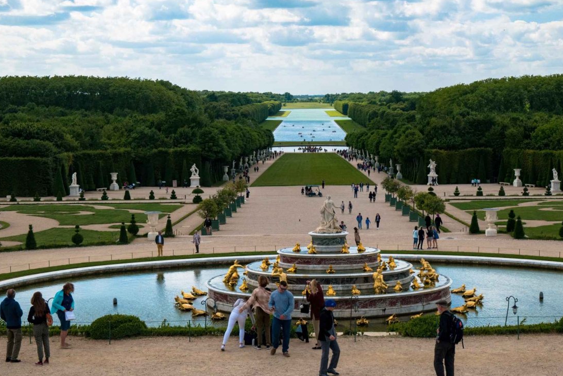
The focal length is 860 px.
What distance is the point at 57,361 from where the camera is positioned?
1866 cm

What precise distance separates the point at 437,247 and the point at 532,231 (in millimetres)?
8217

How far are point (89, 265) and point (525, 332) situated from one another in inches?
741

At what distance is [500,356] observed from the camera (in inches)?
735

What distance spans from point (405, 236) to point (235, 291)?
19.7 metres

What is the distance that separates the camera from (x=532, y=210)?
5695 centimetres

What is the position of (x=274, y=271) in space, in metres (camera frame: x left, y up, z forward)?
(0.21, -2.60, 26.76)

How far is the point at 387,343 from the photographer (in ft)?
66.2

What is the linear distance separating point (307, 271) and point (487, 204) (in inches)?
1521

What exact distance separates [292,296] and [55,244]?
24860 mm

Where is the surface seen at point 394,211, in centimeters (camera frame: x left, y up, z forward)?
(-798, -164, 6007)

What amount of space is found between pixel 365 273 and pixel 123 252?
1560 cm

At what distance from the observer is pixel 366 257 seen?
1071 inches

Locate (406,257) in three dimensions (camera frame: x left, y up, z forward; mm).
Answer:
(-5019, -2801, 34341)

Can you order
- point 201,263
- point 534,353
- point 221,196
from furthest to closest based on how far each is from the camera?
1. point 221,196
2. point 201,263
3. point 534,353

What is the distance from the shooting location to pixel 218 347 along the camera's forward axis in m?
19.9

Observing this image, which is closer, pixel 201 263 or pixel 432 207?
pixel 201 263

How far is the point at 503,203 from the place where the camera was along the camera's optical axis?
62.8 m

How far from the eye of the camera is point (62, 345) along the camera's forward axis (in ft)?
65.7

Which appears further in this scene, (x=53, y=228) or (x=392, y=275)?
(x=53, y=228)

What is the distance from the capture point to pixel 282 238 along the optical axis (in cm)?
4361

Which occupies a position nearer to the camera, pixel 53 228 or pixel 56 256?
pixel 56 256

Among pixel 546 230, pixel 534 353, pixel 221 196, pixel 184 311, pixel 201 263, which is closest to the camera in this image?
pixel 534 353
